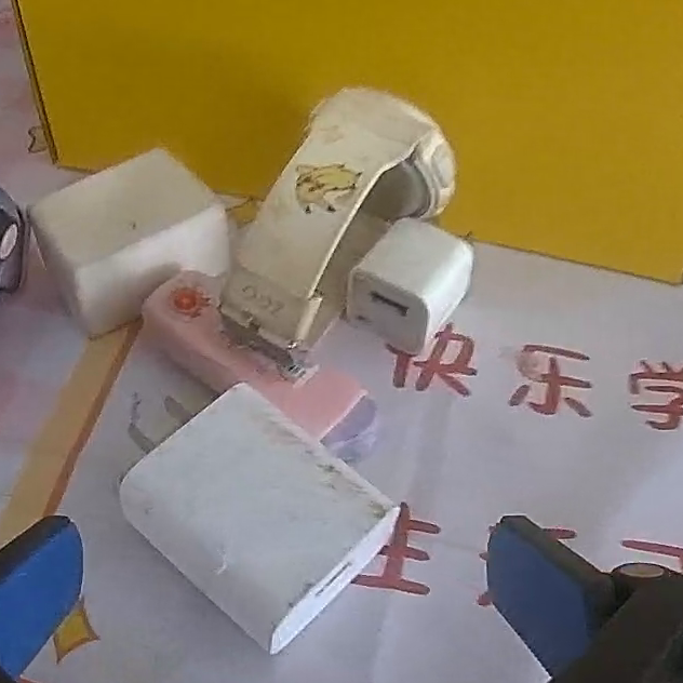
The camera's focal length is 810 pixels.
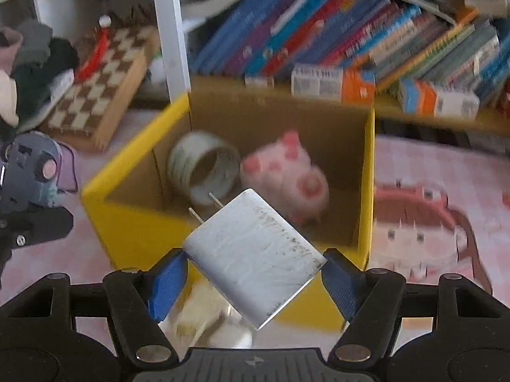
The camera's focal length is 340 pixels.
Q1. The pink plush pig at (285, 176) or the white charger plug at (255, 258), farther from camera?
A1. the pink plush pig

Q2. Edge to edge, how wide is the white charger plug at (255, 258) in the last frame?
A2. roughly 47 millimeters

